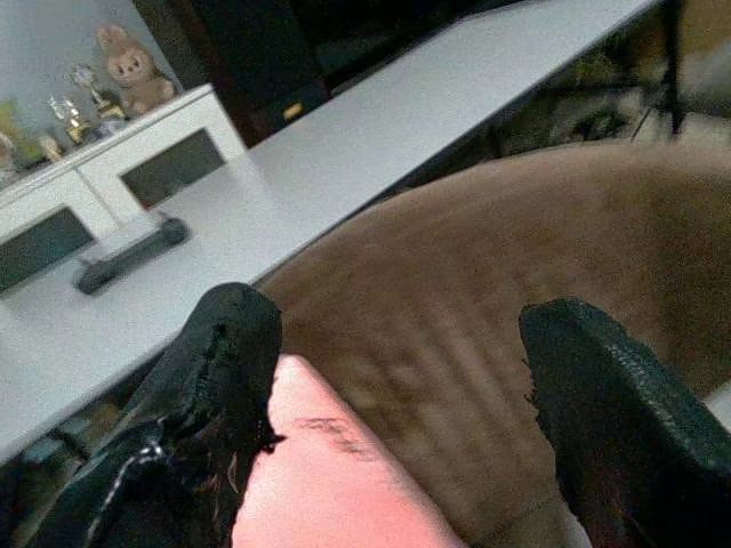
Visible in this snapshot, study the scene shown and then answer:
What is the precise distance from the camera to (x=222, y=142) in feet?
4.086

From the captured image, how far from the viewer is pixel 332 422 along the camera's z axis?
1.331ft

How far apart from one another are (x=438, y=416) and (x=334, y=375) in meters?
0.118

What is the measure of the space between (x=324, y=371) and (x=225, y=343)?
41.9 centimetres

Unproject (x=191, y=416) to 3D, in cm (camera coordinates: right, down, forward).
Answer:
(-2.3, 1.9, 6.2)

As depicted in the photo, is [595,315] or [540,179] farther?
[540,179]

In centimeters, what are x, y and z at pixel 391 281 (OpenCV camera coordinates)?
(3.0, 1.1, 50.5)

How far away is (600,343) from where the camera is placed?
2.97 inches

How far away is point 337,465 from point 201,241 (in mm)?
541

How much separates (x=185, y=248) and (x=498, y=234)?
544 millimetres

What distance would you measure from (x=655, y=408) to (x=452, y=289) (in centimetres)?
44.0

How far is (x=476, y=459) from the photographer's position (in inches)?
19.80

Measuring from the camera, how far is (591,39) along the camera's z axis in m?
0.854

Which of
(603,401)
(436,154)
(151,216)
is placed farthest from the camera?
(151,216)

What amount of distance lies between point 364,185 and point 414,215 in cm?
17.9

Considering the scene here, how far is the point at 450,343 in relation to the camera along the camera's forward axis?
49.4cm

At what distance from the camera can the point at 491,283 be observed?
19.70 inches

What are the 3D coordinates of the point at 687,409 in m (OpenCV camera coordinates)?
(0.044, 0.019, 0.063)

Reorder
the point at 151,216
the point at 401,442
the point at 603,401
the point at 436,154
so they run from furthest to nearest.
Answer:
the point at 151,216 > the point at 436,154 > the point at 401,442 > the point at 603,401

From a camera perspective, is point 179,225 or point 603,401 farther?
point 179,225

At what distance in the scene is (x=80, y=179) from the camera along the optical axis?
1.123 m

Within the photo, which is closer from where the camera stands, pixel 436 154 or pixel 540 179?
pixel 540 179

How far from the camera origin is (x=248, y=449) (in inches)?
2.94
